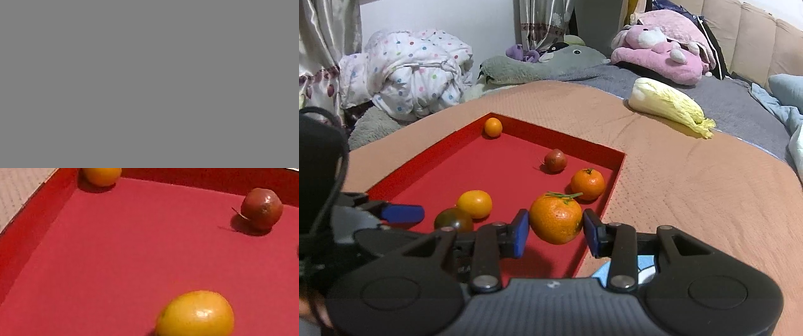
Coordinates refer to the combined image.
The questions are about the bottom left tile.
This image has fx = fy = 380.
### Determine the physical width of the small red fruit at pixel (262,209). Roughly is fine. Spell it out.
three centimetres

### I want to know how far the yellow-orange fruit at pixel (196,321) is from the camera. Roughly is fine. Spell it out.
seventeen centimetres

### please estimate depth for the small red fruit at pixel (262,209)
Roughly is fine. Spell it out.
twenty-six centimetres

